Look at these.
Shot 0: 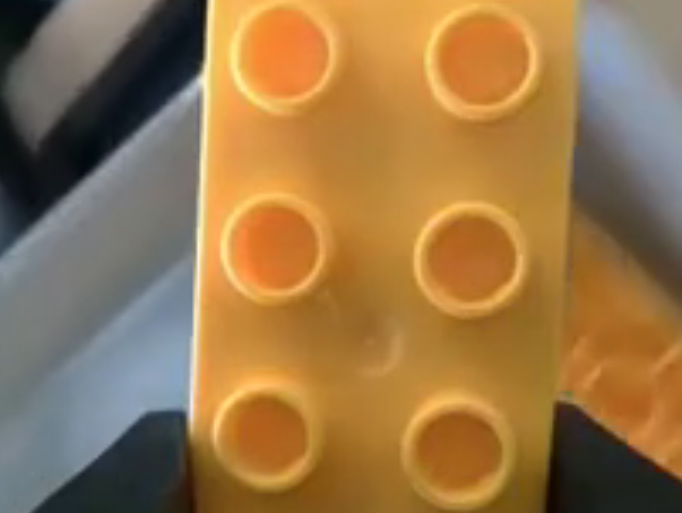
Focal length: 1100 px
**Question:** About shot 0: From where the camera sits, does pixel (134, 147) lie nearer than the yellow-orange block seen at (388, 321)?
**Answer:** No

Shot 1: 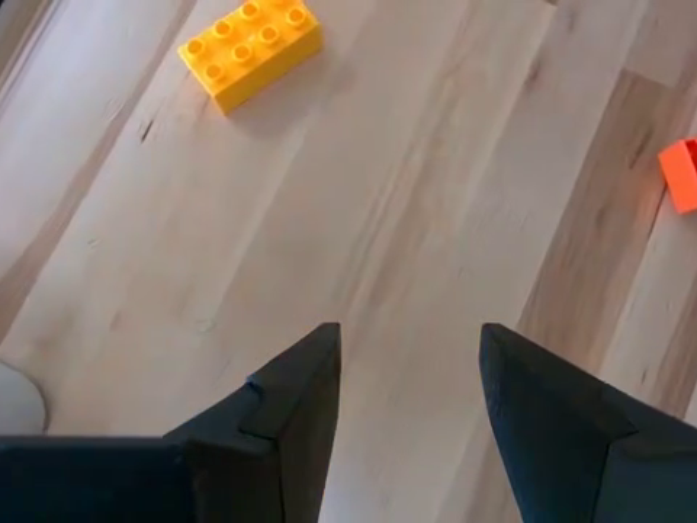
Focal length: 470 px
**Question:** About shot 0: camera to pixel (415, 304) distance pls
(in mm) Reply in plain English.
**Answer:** That's 92 mm.

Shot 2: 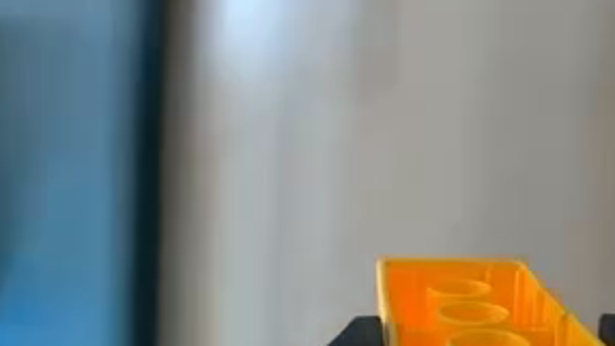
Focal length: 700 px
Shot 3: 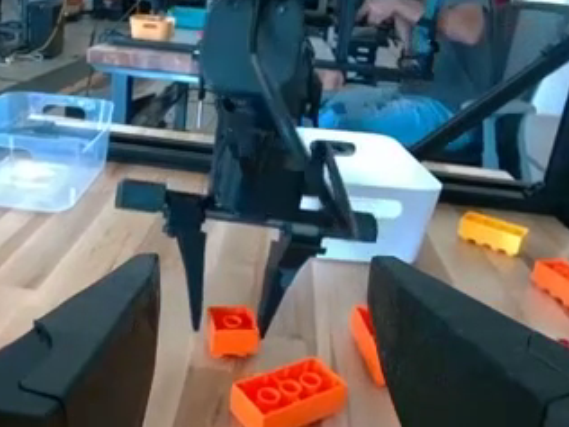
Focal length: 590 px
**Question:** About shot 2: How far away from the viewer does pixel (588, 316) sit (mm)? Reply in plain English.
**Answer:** Its depth is about 230 mm.

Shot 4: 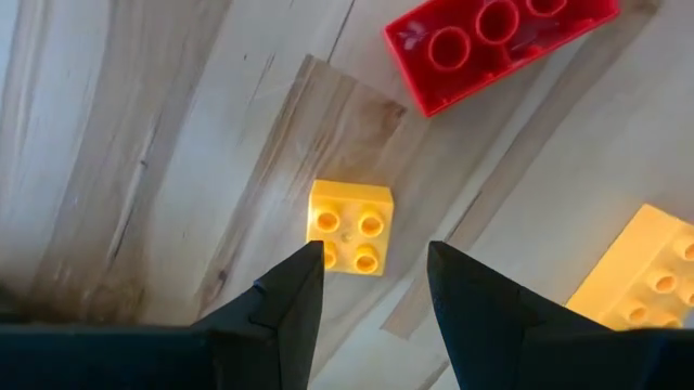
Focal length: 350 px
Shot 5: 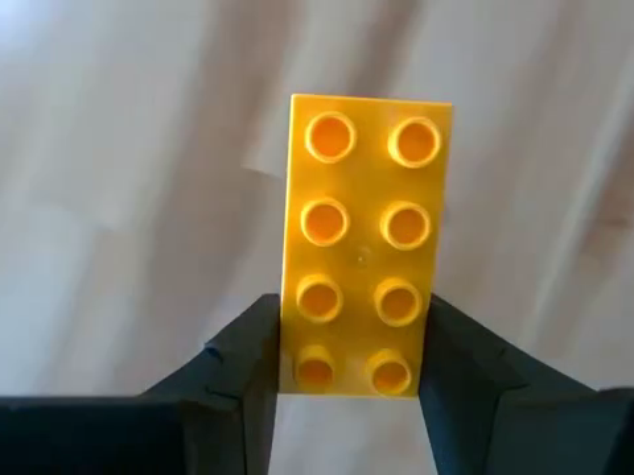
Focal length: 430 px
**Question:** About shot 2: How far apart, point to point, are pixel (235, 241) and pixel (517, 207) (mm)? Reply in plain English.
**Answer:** The distance is about 161 mm.

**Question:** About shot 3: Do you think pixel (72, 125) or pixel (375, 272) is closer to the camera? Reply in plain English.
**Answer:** Pixel (375, 272), it seems.

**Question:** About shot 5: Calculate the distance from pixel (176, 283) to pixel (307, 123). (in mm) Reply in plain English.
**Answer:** Straight line: 129 mm.

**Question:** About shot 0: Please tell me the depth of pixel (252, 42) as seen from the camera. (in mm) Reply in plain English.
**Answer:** About 93 mm.

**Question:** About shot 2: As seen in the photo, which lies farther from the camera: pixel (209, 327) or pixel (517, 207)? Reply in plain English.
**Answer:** That would be pixel (209, 327).

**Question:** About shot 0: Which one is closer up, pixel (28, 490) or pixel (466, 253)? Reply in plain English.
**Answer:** Pixel (466, 253) sits closer.

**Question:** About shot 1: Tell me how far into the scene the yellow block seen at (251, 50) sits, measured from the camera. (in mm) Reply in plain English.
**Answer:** Somewhere near 231 mm.

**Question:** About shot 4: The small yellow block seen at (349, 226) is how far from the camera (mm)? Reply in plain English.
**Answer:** Close to 135 mm.

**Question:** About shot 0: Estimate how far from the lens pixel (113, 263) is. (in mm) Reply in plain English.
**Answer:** Depth: 203 mm.

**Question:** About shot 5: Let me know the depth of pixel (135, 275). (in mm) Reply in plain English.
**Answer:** About 192 mm from the camera.

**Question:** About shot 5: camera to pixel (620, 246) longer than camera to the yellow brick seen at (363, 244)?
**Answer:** Yes

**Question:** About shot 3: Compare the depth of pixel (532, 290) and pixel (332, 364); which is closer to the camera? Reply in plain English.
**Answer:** Pixel (332, 364) sits closer.

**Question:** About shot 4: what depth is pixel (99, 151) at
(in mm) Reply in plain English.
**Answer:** About 149 mm from the camera.

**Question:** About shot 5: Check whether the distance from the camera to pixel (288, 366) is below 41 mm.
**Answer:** No

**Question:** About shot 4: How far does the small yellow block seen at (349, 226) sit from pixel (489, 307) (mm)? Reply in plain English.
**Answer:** About 72 mm apart.

